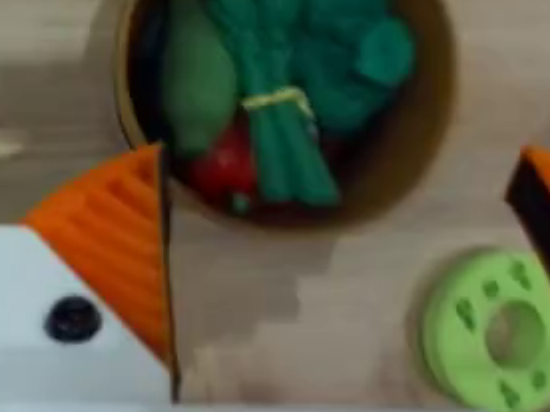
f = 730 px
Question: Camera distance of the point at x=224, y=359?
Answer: The camera is 37.6 cm from the point at x=224, y=359.

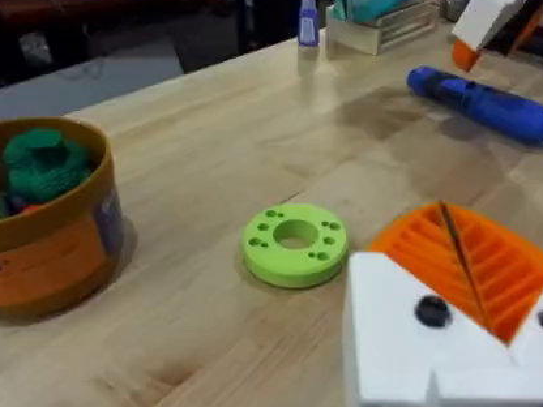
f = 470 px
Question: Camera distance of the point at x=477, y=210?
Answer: The camera is 44.5 cm from the point at x=477, y=210.

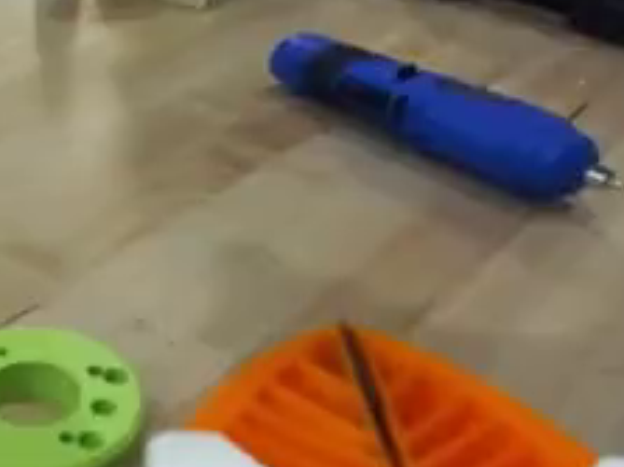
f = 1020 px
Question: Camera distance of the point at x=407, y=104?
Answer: The camera is 61.9 cm from the point at x=407, y=104.

